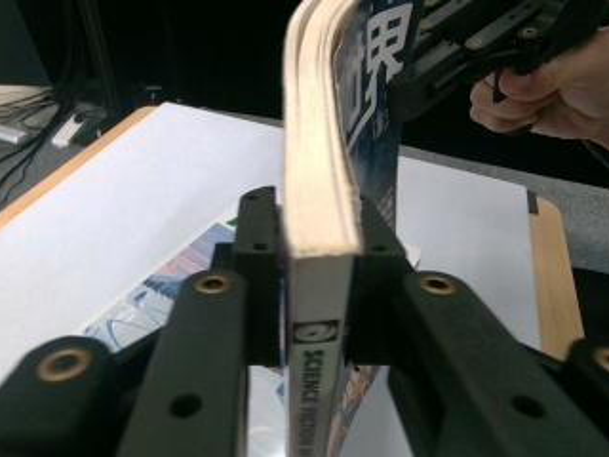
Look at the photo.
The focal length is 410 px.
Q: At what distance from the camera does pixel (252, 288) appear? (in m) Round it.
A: About 0.08 m from the camera.
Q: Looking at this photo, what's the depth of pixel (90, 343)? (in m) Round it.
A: Somewhere near 0.06 m.
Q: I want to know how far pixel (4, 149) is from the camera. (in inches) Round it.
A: Roughly 61 in from the viewpoint.
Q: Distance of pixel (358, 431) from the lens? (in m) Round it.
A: The depth is 0.28 m.
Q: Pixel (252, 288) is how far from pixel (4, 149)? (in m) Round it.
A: It's about 1.92 m.
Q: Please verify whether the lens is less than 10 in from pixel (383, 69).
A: yes
